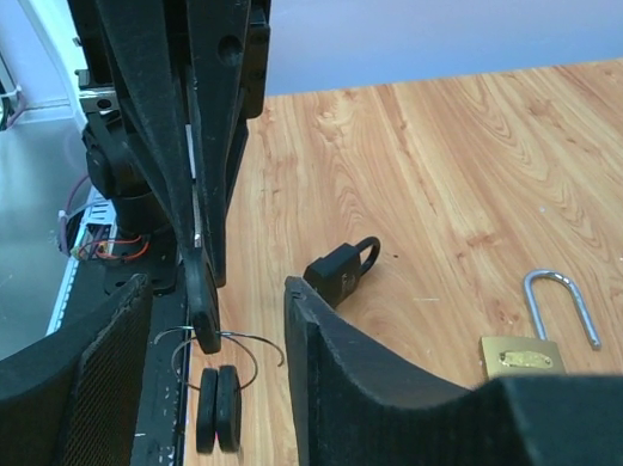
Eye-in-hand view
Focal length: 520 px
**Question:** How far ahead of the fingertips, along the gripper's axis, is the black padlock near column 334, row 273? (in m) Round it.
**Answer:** 0.16 m

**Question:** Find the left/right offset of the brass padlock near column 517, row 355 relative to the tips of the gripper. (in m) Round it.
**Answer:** Right 0.22 m

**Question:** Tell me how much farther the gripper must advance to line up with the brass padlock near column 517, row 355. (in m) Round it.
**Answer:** 0.09 m

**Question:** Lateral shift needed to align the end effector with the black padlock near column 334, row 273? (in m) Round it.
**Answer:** Right 0.08 m

